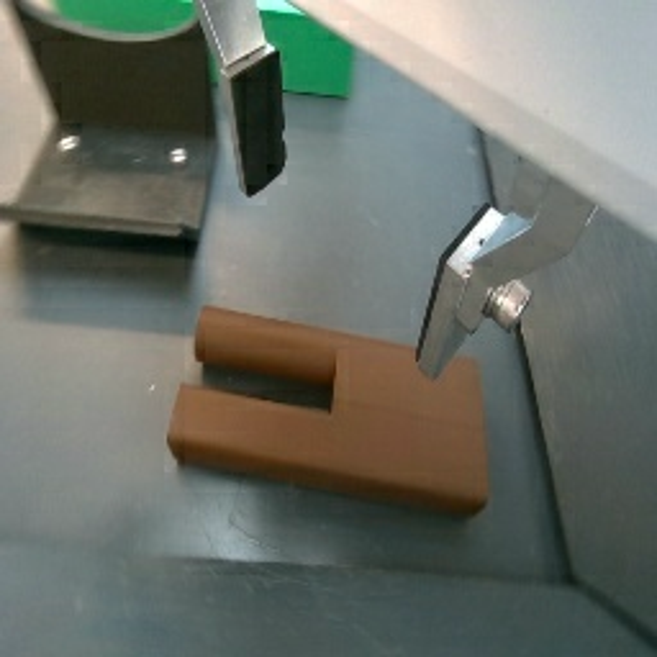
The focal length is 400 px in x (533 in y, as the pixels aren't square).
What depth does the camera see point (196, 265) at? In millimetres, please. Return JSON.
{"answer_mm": 254}
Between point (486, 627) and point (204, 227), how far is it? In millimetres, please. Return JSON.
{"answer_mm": 230}
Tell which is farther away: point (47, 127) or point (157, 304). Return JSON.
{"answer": "point (47, 127)"}
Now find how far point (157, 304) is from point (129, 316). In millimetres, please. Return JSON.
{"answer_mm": 17}
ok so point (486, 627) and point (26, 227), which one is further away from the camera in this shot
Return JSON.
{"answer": "point (26, 227)"}
